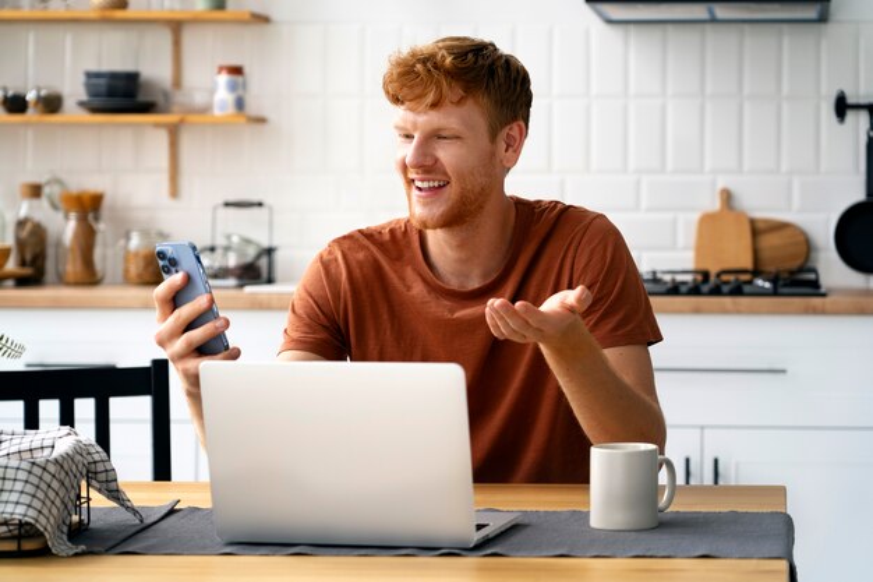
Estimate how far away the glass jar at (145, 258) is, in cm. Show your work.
Endpoints: (144, 229), (144, 285)
True span: about 16.2 cm
Span in the image = 285 - 229 = 56 px
Focal length: about 1480 px
Distance from the camera = focal length * true span / span in the image = 1480 * 16.2 / 56 = 428.1 cm
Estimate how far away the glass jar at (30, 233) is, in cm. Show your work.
Endpoints: (30, 181), (30, 284)
True span: about 30.7 cm
Span in the image = 284 - 181 = 103 px
Distance from the camera = focal length * true span / span in the image = 1480 * 30.7 / 103 = 441.1 cm
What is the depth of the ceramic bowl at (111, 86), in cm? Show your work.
Endpoints: (83, 84), (139, 84)
True span: about 16.2 cm
Span in the image = 139 - 83 = 56 px
Distance from the camera = focal length * true span / span in the image = 1480 * 16.2 / 56 = 428.1 cm
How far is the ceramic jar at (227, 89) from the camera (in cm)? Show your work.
Endpoints: (229, 64), (229, 114)
True span: about 14.4 cm
Span in the image = 114 - 64 = 50 px
Distance from the camera = focal length * true span / span in the image = 1480 * 14.4 / 50 = 426.2 cm
